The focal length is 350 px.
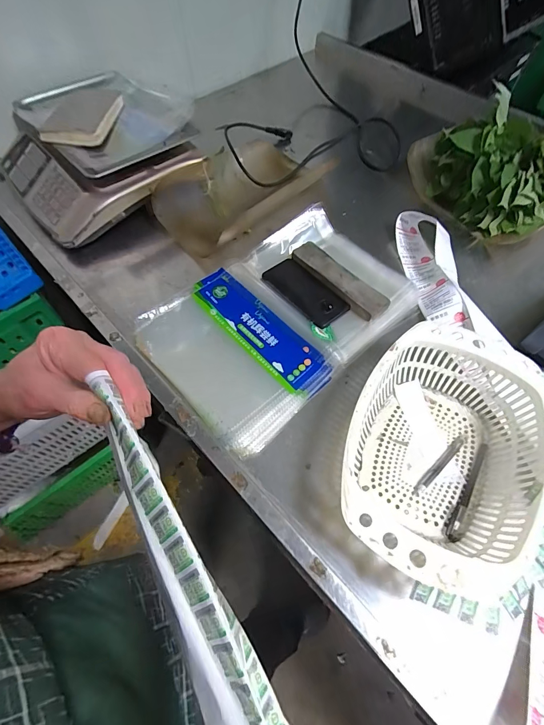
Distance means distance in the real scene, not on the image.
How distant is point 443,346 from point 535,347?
0.18 meters

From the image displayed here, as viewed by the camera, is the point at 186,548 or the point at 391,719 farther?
the point at 391,719

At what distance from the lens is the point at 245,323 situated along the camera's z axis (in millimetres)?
571

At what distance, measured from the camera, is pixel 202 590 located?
0.659 ft

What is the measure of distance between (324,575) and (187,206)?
25.78 inches

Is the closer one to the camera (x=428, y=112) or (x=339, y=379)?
(x=339, y=379)

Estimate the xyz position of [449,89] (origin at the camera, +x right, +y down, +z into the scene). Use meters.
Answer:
(0.533, -0.820, 1.045)

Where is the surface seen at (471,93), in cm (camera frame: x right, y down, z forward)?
(61.6, -83.3, 107.4)

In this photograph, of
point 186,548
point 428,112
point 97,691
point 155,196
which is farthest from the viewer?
point 428,112

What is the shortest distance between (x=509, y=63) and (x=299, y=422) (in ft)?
5.11

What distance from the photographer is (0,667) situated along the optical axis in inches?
7.82

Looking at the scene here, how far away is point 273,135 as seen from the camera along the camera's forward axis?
87.9 centimetres

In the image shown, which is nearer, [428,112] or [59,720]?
[59,720]

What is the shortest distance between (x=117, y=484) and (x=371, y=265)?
40.35 inches

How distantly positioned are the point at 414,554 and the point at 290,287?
1.461 feet

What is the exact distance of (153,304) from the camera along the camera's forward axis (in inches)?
23.31

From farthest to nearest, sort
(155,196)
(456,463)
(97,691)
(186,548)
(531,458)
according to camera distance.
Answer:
(155,196) > (456,463) > (531,458) > (97,691) > (186,548)

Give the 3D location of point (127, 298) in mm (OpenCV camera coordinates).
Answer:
(-252, -111, 604)

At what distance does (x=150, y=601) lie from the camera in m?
0.46

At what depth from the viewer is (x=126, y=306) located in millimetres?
592

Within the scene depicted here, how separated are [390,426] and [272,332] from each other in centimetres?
22.8

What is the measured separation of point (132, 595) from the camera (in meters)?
0.42

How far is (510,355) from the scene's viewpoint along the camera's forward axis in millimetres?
463
